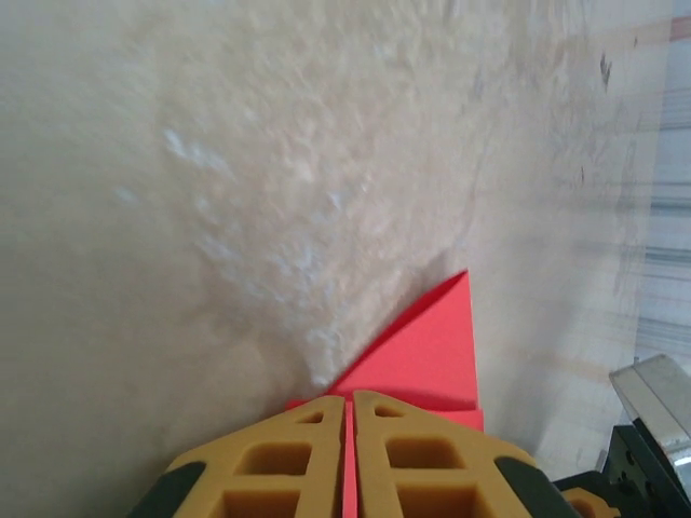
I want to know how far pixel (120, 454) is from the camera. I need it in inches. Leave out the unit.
2.5

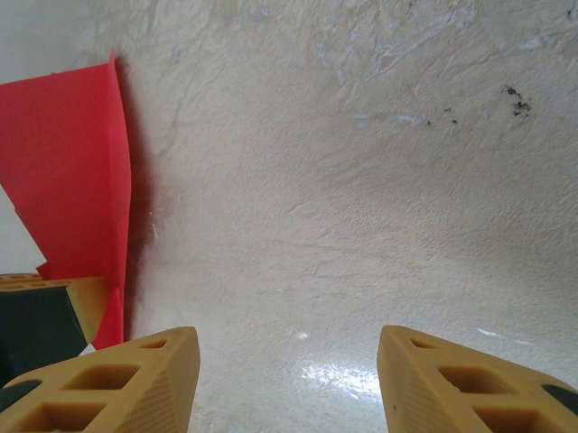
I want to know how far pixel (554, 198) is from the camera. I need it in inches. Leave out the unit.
4.0

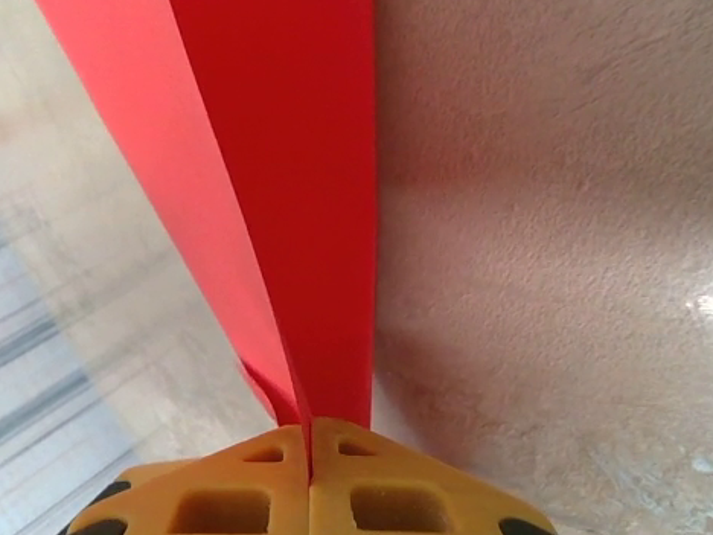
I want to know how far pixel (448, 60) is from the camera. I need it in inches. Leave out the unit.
4.1

